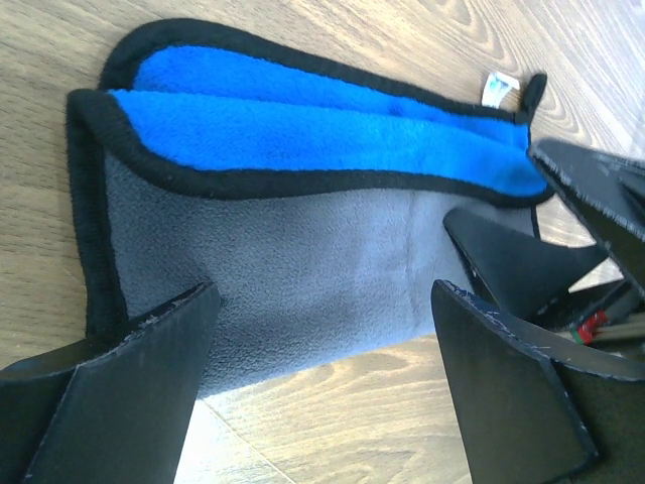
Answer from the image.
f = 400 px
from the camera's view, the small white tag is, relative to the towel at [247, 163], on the right.
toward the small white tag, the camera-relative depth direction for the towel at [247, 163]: farther
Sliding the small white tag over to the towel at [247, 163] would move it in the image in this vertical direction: down.
